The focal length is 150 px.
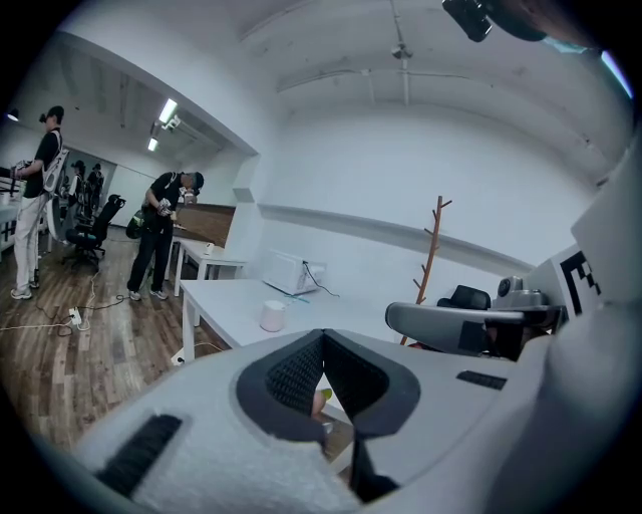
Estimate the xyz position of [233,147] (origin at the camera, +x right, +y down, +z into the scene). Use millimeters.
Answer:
(-1854, -2298, 2505)

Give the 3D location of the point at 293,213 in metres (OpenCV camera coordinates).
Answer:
(-0.335, -0.512, 1.745)

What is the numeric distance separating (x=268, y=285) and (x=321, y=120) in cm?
212.2

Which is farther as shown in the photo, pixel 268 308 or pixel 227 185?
pixel 227 185

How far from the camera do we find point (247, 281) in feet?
3.146

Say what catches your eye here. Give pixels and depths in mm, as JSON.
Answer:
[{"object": "cup", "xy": [272, 316], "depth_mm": 493}]

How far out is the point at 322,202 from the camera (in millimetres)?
1446

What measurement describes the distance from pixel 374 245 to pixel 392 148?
3.305ft

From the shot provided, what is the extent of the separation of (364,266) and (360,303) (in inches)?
13.29

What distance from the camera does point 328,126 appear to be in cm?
155.3

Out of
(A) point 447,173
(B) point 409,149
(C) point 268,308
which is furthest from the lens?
(B) point 409,149

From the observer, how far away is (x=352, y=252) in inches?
55.92

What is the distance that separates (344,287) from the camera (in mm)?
1409

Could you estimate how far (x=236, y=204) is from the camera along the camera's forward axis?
2.141 m

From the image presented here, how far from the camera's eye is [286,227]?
1763 mm

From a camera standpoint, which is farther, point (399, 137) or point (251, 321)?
point (399, 137)

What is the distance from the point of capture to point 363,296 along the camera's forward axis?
133.0cm

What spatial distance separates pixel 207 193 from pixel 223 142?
4.425 feet
